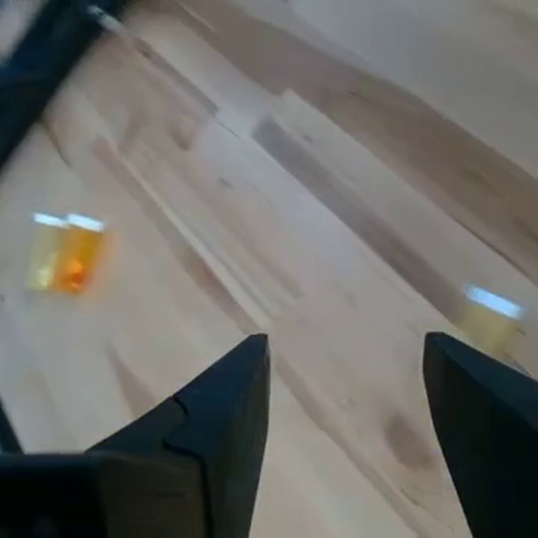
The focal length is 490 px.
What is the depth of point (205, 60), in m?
0.382
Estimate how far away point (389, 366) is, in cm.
27.4
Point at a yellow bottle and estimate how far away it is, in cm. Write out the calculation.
Pixel: (489, 317)
Edge pixels: (463, 314), (515, 331)
Span in pixels = sqrt((515 - 463)**2 + (331 - 314)**2) = 55 px
Real span ~ 2.7 cm
Distance = focal length * real span / span in pixels = 490 * 2.7 / 55 = 24.1 cm
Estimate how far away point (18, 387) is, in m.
0.408
